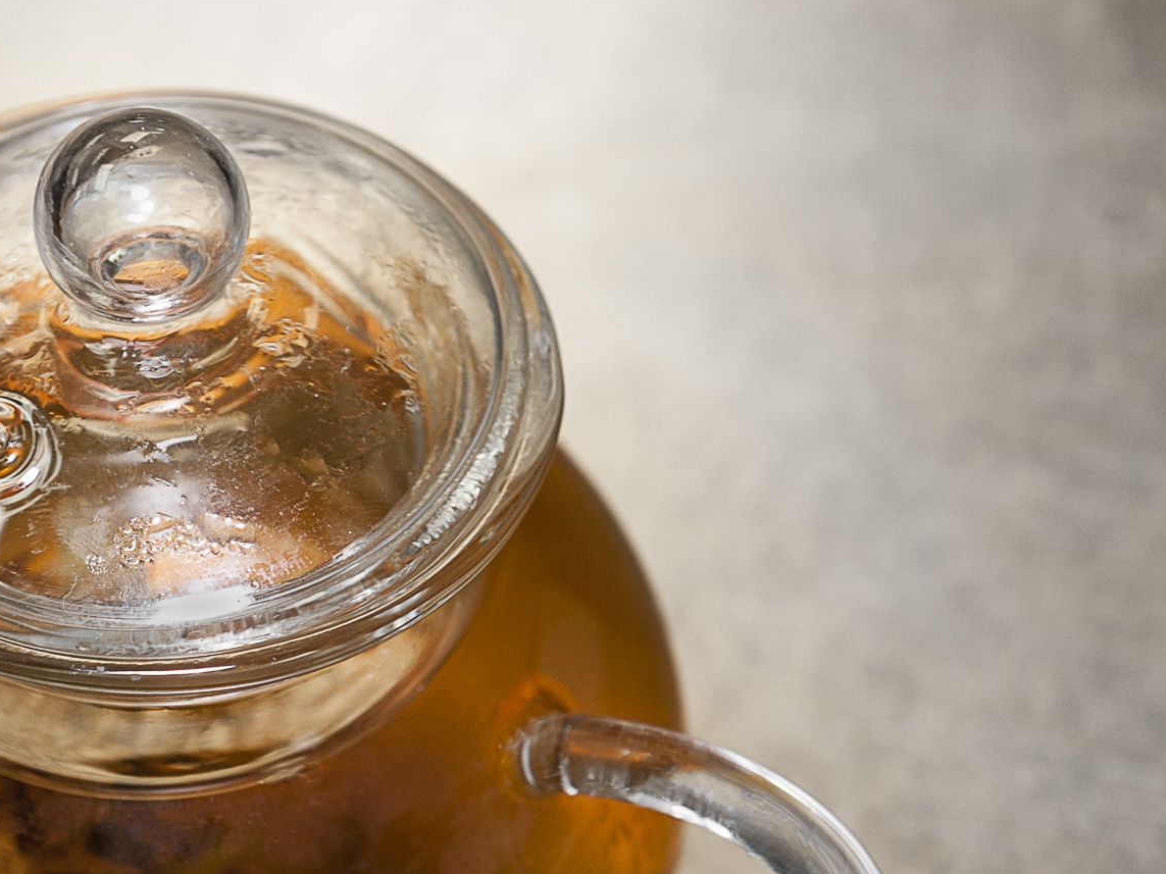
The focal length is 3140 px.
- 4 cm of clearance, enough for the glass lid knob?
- yes
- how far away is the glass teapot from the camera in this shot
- 28.1 cm
